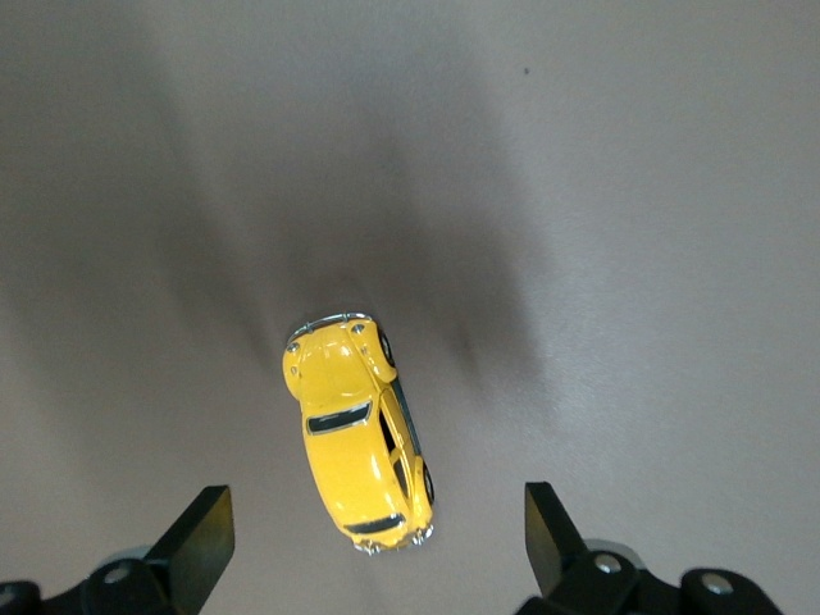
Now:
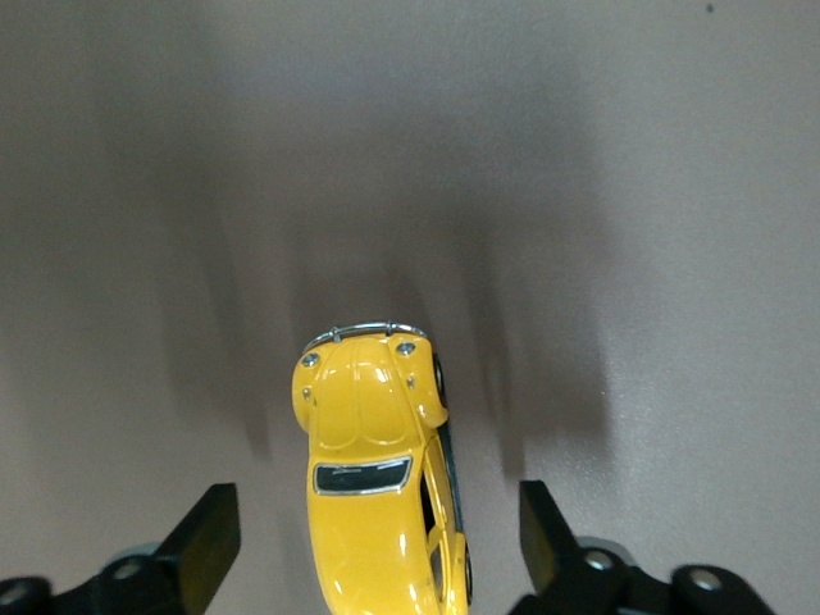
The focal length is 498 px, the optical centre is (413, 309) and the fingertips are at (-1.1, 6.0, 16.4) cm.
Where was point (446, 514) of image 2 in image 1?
[403, 439]
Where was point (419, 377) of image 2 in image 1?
[370, 346]
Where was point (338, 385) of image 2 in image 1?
[315, 362]
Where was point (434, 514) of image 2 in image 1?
[394, 439]
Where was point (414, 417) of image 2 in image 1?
[370, 374]
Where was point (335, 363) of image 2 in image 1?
[310, 347]
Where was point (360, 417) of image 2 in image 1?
[333, 380]
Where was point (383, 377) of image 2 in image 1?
[346, 351]
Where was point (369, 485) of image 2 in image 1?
[344, 423]
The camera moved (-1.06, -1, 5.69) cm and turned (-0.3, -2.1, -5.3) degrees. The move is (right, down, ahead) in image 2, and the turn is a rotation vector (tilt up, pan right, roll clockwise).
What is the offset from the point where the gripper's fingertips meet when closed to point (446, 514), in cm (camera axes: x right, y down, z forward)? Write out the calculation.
Same point in image 1: (403, 439)
Lens distortion: small
Without the rotation = (403, 439) rotated by (0.3, 2.1, 5.3) degrees = (409, 436)
Parallax in y = 436 - 514 = -78 px
Pixels from centre = 436 - 309 = 127 px
Depth = (focal length * move down - pixels from centre * move ahead) / parallax = (498 * (-1) - 127 * 5.69) / (-78) = (-498 - 722.63) / (-78) = -1220.63 / (-78) = 15.6 cm
Right of the camera = (x - centre x) * depth / focal length = (446 - 413) * 15.6 / 498 = 1.0 cm
Down from the camera = (y - centre y) * depth / focal length = (514 - 309) * 15.6 / 498 = 6.4 cm
From the fingertips = (right, down, depth) - fingertips = (1.0, 6.4, 15.6) - (-1.1, 6.0, 16.4) = (2.1, 0.4, -0.8) cm
Would the fingertips close on that exact spot? maybe
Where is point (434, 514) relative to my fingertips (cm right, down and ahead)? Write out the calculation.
Same point in image 1: (394, 439)
Lens distortion: small
Without the rotation = (394, 439) rotated by (0.3, 2.1, 5.3) degrees = (400, 435)
Parallax in y = 435 - 514 = -79 px
Pixels from centre = 435 - 309 = 126 px
Depth = (focal length * move down - pixels from centre * move ahead) / parallax = (498 * (-1) - 126 * 5.69) / (-79) = (-498 - 716.94) / (-79) = -1214.94 / (-79) = 15.4 cm
Right of the camera = (x - centre x) * depth / focal length = (434 - 413) * 15.4 / 498 = 0.6 cm
Down from the camera = (y - centre y) * depth / focal length = (514 - 309) * 15.4 / 498 = 6.3 cm
From the fingertips = (right, down, depth) - fingertips = (0.6, 6.3, 15.4) - (-1.1, 6.0, 16.4) = (1.7, 0.3, -1.0) cm
Would the fingertips close on that exact spot? yes
